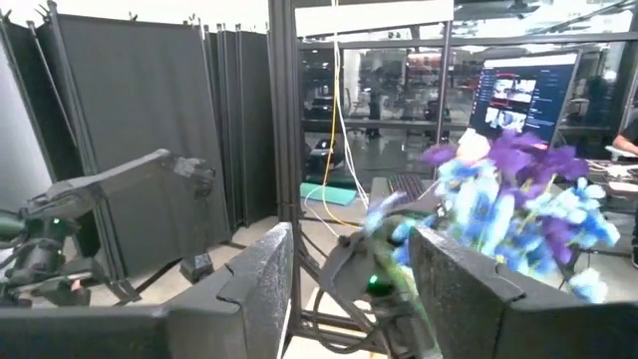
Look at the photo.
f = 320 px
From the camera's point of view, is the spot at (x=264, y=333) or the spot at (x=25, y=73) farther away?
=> The spot at (x=25, y=73) sits farther back.
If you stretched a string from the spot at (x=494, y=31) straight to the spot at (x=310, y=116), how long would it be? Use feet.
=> It's about 6.9 feet.
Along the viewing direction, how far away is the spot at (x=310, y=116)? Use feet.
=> 12.3 feet.
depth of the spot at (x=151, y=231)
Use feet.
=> I'd estimate 7.7 feet.
